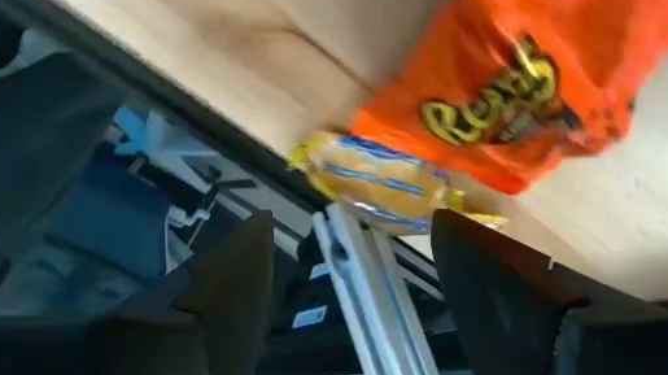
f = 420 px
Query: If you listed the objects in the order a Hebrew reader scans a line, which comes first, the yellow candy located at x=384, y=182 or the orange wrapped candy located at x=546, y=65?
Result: the orange wrapped candy
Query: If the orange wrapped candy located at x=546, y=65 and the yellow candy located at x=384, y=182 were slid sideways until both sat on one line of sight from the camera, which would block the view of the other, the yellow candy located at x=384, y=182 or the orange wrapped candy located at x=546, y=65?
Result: the orange wrapped candy
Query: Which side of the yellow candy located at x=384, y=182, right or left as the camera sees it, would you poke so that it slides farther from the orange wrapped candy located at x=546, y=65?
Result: right
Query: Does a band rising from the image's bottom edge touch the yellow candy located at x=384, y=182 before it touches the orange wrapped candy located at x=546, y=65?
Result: yes
